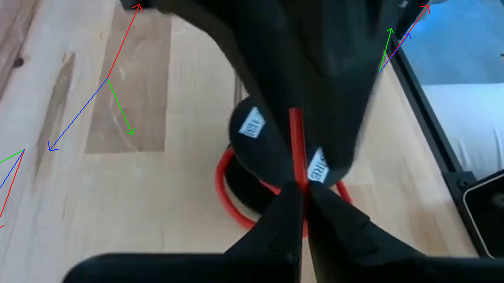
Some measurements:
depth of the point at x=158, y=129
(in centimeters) Close to 18.9 centimeters.
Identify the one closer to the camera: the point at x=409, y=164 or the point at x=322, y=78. The point at x=322, y=78.
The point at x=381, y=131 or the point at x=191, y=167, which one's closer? It's the point at x=191, y=167.
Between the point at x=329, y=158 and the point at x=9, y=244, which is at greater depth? That's the point at x=9, y=244.
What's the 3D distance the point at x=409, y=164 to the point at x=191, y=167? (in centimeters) Best guess: 14.5 centimeters.
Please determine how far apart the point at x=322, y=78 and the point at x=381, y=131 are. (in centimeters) I get 14.7 centimeters.
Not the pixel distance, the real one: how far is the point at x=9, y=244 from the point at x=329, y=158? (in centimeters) ~15.4 centimeters
